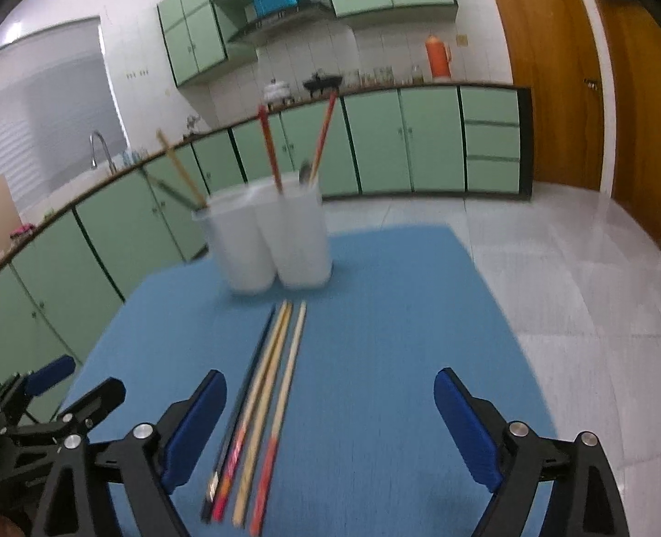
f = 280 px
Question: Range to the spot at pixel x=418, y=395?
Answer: Approximately 7.4 inches.

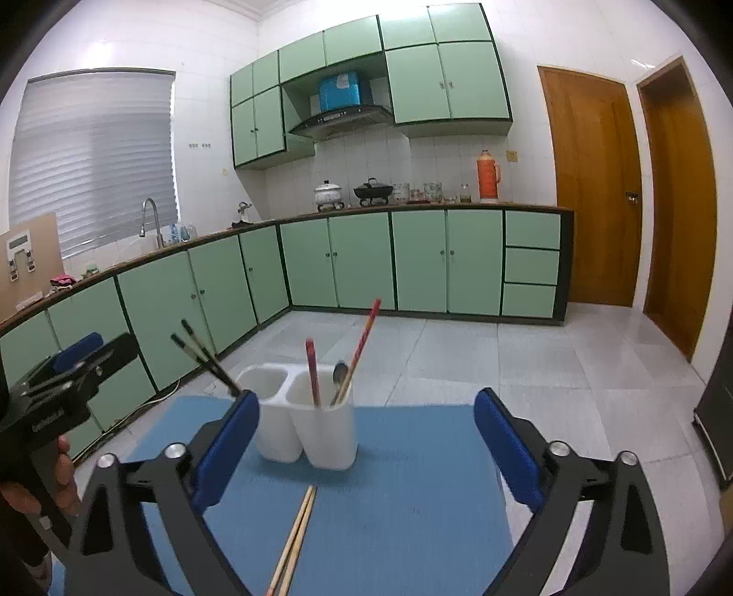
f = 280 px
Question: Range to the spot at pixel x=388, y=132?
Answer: Approximately 78.5 inches.

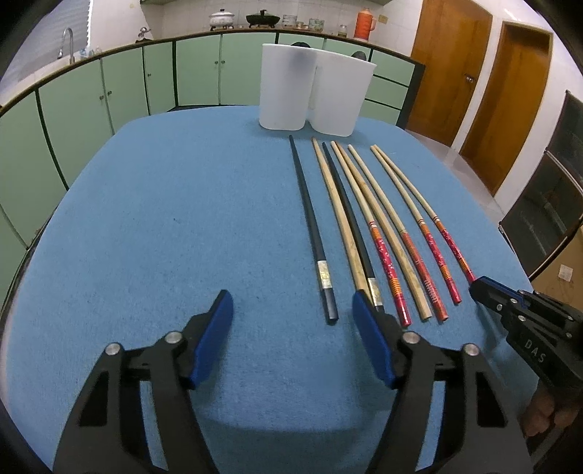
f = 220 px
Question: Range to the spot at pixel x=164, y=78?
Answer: Approximately 51.1 inches.

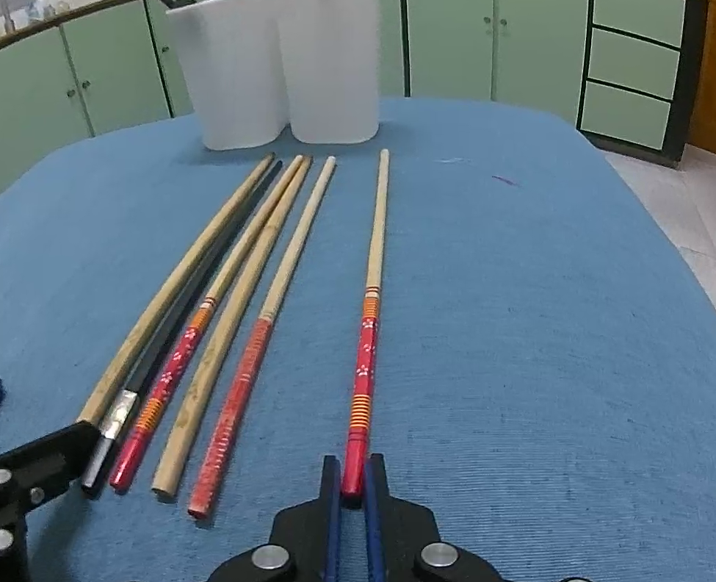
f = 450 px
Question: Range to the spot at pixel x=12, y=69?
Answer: Approximately 39.3 inches.

